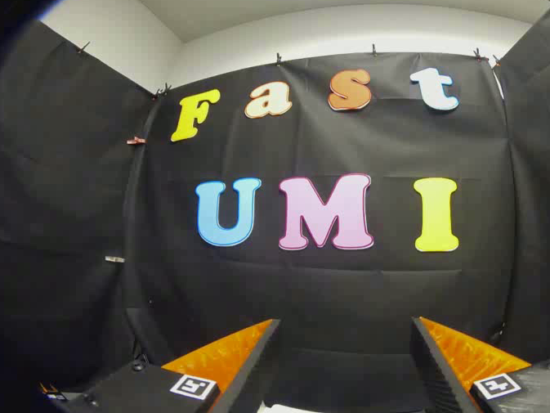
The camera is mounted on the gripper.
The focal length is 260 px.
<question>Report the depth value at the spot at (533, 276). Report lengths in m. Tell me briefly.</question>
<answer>From the lens, the spot at (533, 276) is about 0.52 m away.</answer>
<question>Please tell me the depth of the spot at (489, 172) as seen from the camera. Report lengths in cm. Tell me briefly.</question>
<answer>The spot at (489, 172) has a depth from the camera of 73 cm.</answer>
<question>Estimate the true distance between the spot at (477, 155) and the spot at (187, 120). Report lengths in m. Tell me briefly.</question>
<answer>distance from the spot at (477, 155) to the spot at (187, 120) is roughly 1.46 m</answer>
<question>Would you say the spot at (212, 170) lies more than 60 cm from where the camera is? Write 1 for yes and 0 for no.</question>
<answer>1</answer>
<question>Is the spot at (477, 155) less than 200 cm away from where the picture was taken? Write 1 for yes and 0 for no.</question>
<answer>1</answer>
